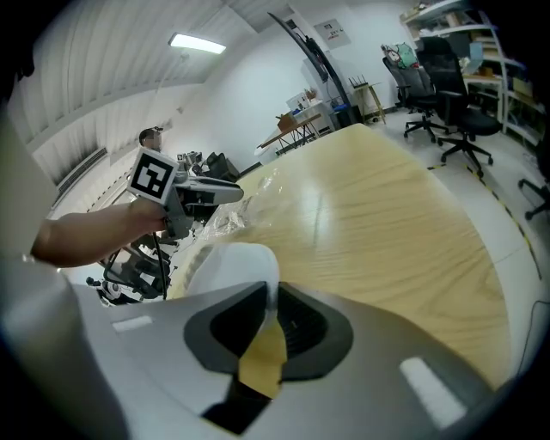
how far is it the surface at column 174, row 146 to the surface at column 199, row 140
Options: 1209 millimetres | 603 millimetres | 2424 millimetres
1209 millimetres

What distance is the surface at column 266, row 242 from the camera at?
Options: 151 millimetres | 212 millimetres
212 millimetres

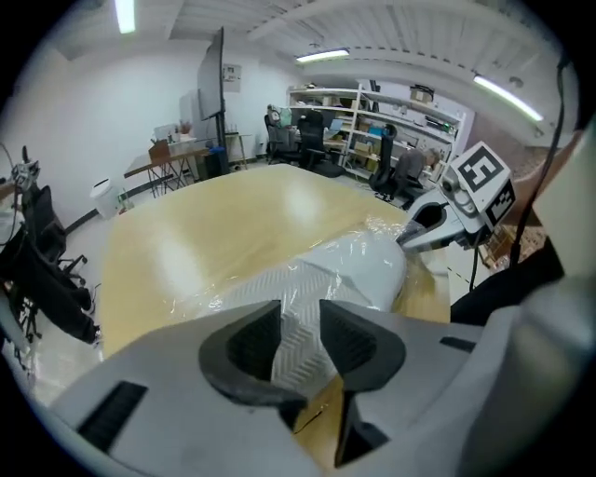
how far is it the surface at column 230, row 118 to the surface at column 277, row 274
Options: 3449 millimetres | 1636 millimetres | 5009 millimetres | 2375 millimetres
3449 millimetres

What distance is the surface at column 208, row 173 from the camera at?
Options: 1899 millimetres | 4139 millimetres
1899 millimetres

